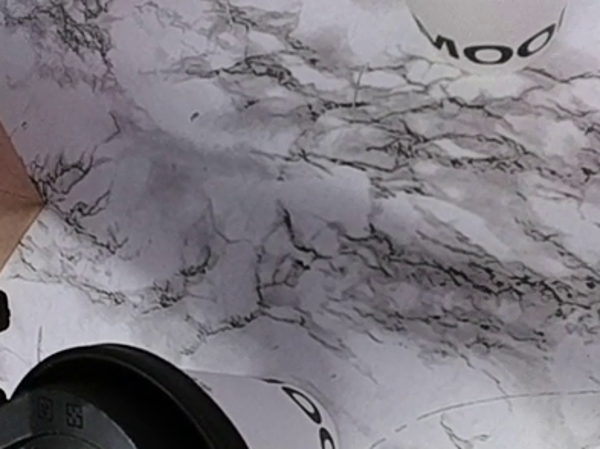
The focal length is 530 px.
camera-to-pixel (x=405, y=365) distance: 19.9 centimetres
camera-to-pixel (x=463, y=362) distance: 19.1 centimetres
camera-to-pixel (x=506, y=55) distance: 18.8 centimetres
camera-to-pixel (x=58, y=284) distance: 27.7 centimetres
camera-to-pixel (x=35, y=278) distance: 28.5 centimetres
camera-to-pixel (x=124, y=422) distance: 9.9 centimetres
